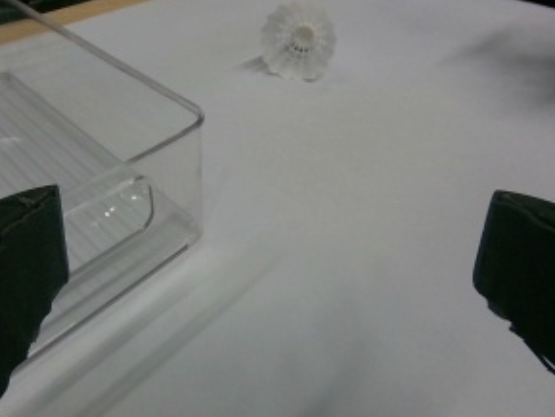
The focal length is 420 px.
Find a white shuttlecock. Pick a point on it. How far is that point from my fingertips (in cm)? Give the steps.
Where the fingertips would meet: pixel (269, 211), depth ~ 11.2 cm
White shuttlecock: pixel (297, 29), depth ~ 34.4 cm
Forward = object depth - fingertip depth = 34.4 - 11.2 = 23.2 cm
Right of the fingertips ~ 4.6 cm
Down from the fingertips ~ -13.8 cm
Straight-line distance = sqrt(forward**2 + right**2 + down**2) = sqrt(23.2**2 + 4.6**2 + (-13.8)**2) = 27.4 cm
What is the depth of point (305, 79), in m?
0.35
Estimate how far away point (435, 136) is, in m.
0.30
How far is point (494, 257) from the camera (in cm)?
8.3
